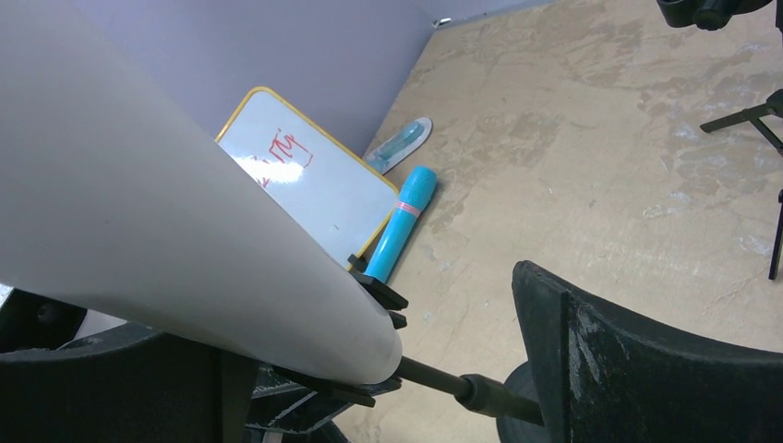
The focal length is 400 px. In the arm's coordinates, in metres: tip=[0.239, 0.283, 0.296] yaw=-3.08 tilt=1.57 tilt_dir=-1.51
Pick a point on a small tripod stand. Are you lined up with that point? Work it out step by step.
Small tripod stand: at (752, 114)
Going straight down, the gripper lands at: (628, 413)
Offset right in the image: about 0.170 m
Offset up in the image: about 0.178 m
Image right, in the arm's axes = (cos(yaw), sin(yaw)) = (cos(-3.08), sin(-3.08)) = (-0.998, -0.062)
Image up, in the arm's axes = (-sin(yaw), cos(yaw)) = (0.062, -0.998)
Move = offset right * image right + offset up * image up = 0.170 * (-0.998, -0.062) + 0.178 * (0.062, -0.998) = (-0.159, -0.188) m
Target = tip + move = (0.239, 0.283) + (-0.159, -0.188) = (0.080, 0.095) m
Length of the move = sqrt((-0.159)^2 + (-0.188)^2) = 0.246 m
Lined up (within 0.02 m)? 0.246 >= 0.02, so no
